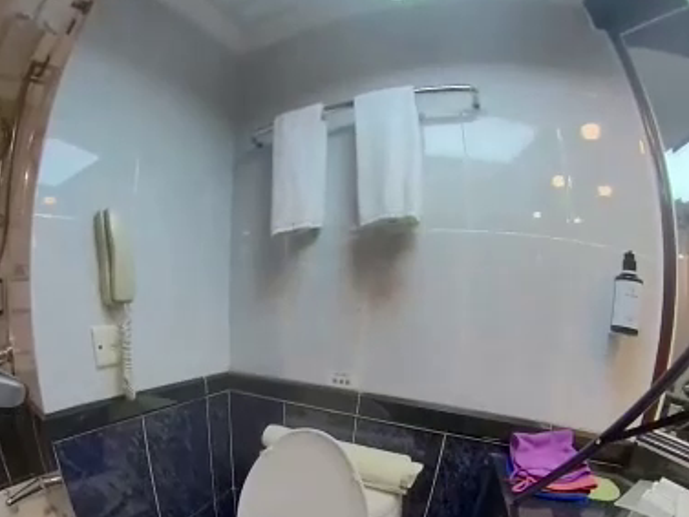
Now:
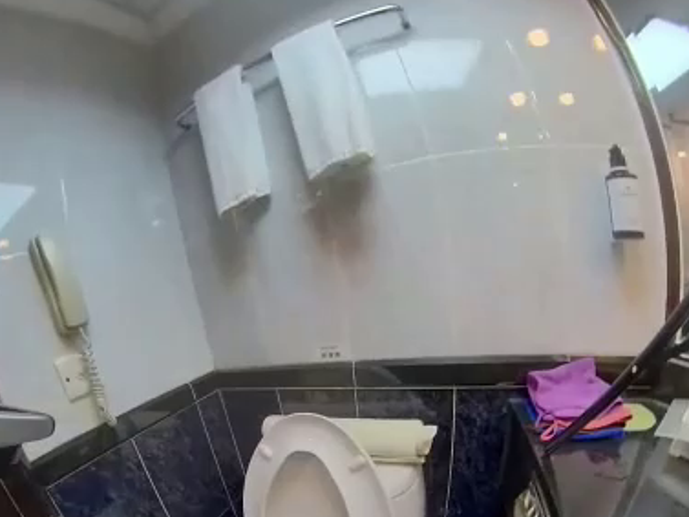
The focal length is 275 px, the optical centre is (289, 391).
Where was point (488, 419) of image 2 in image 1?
[470, 467]
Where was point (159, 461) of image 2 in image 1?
[161, 443]
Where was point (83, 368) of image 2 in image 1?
[117, 340]
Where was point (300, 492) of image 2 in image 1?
[291, 500]
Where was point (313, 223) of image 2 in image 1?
[352, 261]
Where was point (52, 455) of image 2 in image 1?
[67, 413]
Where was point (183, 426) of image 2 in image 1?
[190, 416]
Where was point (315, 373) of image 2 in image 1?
[323, 395]
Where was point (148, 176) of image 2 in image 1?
[213, 180]
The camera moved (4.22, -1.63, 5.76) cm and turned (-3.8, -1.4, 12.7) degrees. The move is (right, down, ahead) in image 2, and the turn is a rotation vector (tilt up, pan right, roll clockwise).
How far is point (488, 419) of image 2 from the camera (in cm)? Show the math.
Match in image 1: (470, 467)
Lens distortion: too large to triangulate
Depth by eye ≈ 53.1 cm
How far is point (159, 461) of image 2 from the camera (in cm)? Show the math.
Match in image 1: (161, 443)
Lens distortion: too large to triangulate
Depth by eye ≈ 70.0 cm
